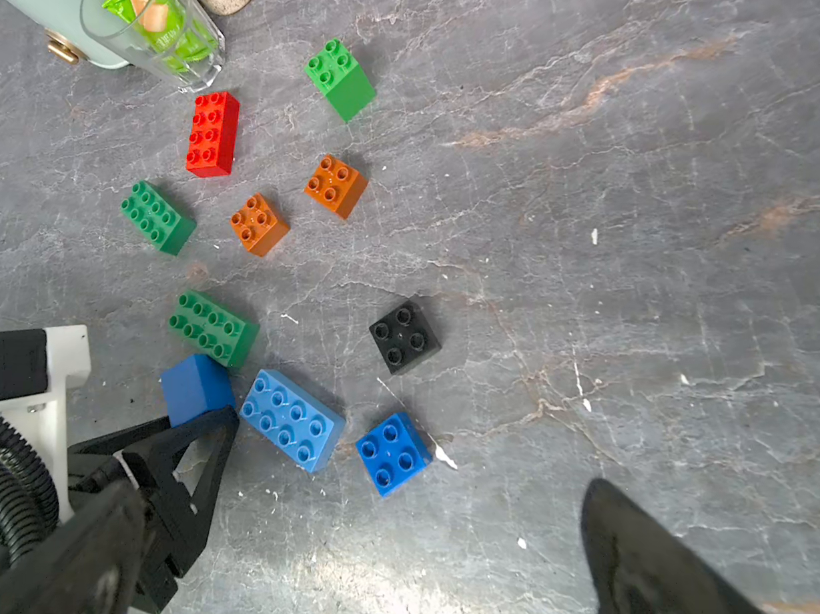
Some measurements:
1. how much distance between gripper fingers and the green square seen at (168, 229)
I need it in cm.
around 31.8 cm
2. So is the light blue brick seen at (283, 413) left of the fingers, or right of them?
left
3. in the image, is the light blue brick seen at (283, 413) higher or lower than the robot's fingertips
higher
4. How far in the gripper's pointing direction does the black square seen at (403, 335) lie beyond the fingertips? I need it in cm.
around 15.9 cm
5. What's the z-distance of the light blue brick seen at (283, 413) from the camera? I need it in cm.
around 28.9 cm
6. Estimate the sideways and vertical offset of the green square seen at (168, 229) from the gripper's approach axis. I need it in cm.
16.0 cm left / 6.4 cm down
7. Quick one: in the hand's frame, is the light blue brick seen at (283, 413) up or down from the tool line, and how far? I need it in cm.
13.1 cm down
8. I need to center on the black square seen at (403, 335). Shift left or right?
right
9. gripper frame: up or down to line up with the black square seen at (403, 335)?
down
